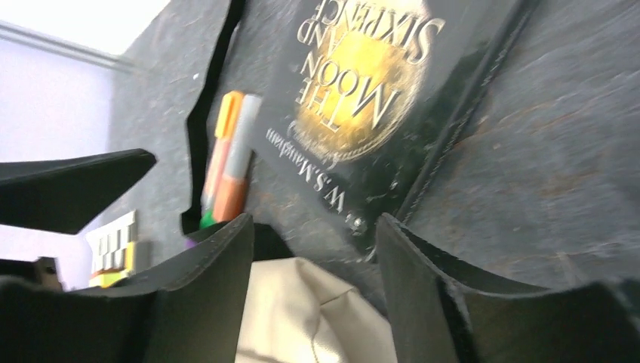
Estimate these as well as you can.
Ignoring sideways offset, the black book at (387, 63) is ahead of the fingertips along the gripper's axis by 0.074m.
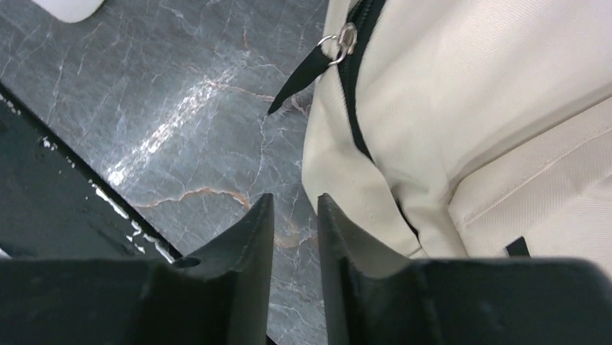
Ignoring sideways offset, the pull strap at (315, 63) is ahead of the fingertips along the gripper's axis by 0.060m.
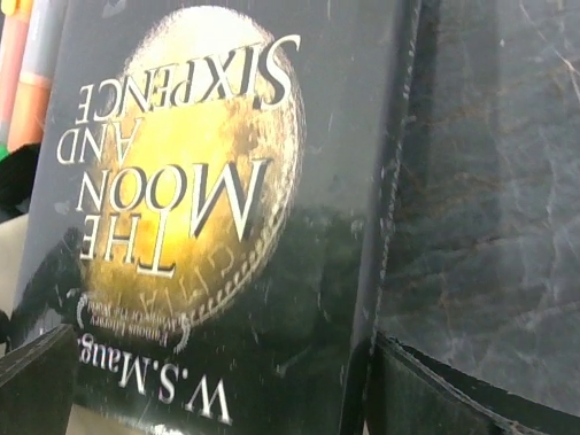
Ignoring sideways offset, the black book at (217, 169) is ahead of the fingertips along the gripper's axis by 0.039m.
